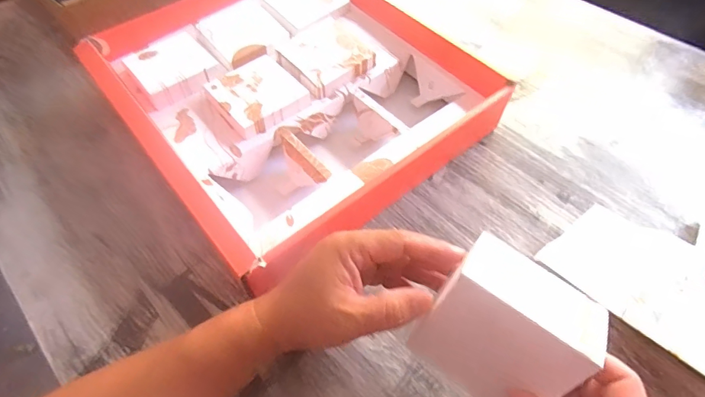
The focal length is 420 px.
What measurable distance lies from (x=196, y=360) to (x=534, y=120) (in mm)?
445

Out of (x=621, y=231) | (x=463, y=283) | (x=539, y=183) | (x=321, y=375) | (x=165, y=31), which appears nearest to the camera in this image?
(x=463, y=283)

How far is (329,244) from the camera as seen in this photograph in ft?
0.98

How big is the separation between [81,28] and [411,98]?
0.44 metres

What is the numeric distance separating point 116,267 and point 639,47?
70.5cm

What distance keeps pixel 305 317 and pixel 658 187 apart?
401mm

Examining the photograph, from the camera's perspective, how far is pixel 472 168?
1.556 ft

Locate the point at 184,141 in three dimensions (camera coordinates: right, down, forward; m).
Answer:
(-0.178, -0.060, 0.435)

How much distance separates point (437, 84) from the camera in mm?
508

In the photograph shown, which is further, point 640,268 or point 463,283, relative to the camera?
point 640,268

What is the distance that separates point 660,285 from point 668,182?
6.29 inches

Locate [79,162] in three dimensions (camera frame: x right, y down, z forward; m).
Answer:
(-0.337, -0.045, 0.499)

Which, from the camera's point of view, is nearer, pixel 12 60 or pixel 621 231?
pixel 621 231

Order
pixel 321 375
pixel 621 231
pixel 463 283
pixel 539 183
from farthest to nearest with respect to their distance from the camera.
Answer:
1. pixel 539 183
2. pixel 621 231
3. pixel 321 375
4. pixel 463 283

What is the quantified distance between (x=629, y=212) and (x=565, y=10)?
36.4 centimetres

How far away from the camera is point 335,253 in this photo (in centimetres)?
29.2

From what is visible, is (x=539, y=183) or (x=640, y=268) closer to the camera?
(x=640, y=268)

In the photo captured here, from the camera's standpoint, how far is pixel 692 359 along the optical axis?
0.32 metres

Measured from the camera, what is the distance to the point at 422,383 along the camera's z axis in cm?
35.4

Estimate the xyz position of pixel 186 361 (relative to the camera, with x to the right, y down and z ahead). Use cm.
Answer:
(-11.4, 11.1, 28.5)

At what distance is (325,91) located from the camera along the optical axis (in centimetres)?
47.6

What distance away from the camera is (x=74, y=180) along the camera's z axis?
481mm

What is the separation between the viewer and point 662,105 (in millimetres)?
533
